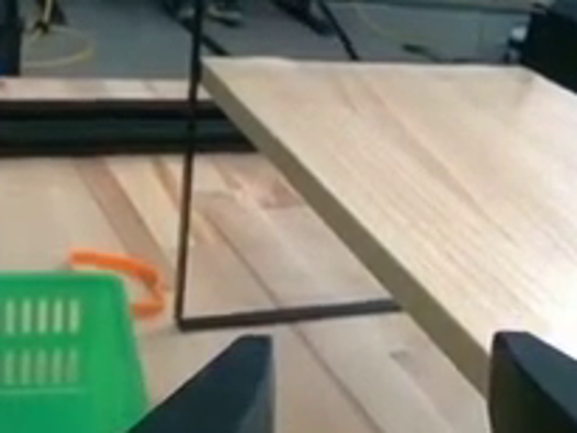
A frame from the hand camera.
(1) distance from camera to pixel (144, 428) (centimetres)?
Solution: 8.0 cm
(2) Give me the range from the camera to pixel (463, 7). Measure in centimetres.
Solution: 428.9 cm
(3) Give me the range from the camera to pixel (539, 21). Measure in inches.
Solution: 138.3 in
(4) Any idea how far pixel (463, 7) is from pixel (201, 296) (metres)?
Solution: 3.995 m
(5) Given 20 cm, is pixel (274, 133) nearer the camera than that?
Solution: no
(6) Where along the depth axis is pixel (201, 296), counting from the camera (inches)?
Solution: 20.8 in
